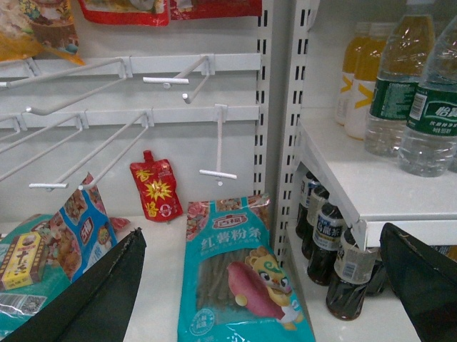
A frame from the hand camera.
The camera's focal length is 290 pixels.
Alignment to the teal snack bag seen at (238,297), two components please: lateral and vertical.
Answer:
Left 0 centimetres and down 32 centimetres
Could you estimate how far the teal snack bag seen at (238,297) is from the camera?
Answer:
Around 45 centimetres
